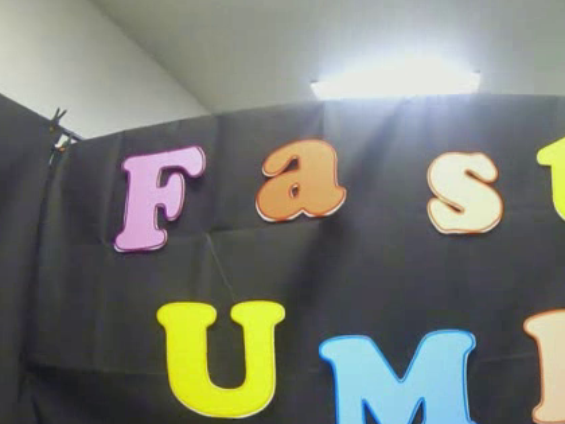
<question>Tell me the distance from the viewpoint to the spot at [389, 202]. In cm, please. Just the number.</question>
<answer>98.5</answer>
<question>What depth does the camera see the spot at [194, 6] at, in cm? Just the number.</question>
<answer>219.7</answer>
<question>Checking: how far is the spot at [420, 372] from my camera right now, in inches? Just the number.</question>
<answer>30.9</answer>
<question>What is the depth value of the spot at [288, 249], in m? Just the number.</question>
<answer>0.994</answer>
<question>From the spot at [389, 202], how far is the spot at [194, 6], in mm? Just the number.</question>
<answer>1987</answer>
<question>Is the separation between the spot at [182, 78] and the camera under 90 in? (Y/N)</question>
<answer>N</answer>
